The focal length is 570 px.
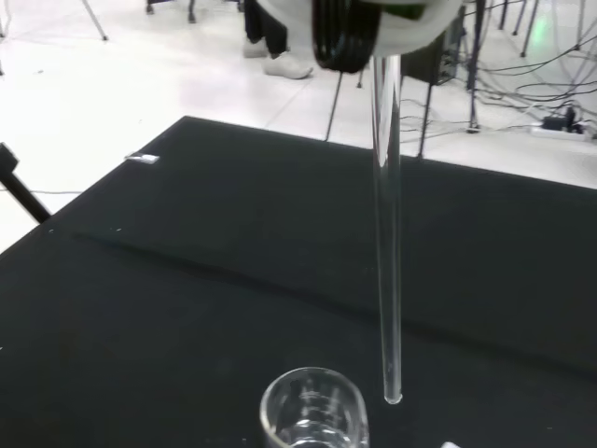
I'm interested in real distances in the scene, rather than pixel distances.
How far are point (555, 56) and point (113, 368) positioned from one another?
3.241 metres

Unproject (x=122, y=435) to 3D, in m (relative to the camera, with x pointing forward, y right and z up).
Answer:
(0.464, -0.144, -0.170)

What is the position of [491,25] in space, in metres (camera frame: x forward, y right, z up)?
(3.575, 1.180, 1.240)

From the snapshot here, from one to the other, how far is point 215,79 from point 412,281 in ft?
8.097

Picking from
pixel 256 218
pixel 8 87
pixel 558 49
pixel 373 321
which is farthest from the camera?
pixel 558 49

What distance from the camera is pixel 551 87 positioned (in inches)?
112.67

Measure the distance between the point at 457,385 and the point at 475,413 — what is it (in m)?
0.029

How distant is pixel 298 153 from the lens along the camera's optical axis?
84.0cm

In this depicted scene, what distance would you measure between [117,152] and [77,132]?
26.7 centimetres

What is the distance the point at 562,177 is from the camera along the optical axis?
2193mm

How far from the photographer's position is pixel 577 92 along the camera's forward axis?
2.782 m

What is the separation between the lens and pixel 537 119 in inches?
101.90

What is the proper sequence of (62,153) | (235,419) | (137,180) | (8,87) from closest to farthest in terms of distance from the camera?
(235,419), (137,180), (62,153), (8,87)

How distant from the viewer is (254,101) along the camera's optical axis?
2.681m

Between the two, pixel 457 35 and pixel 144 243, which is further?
pixel 457 35

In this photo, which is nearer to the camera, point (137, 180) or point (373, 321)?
point (373, 321)

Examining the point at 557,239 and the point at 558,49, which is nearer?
the point at 557,239

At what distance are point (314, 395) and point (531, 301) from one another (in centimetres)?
29.1

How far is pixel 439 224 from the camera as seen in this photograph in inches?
27.45

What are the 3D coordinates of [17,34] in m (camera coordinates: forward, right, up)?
(3.413, -1.685, 1.135)

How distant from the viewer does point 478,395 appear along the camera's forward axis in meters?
0.495

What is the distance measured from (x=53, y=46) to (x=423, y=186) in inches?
121.01

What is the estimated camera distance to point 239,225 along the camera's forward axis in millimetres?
695
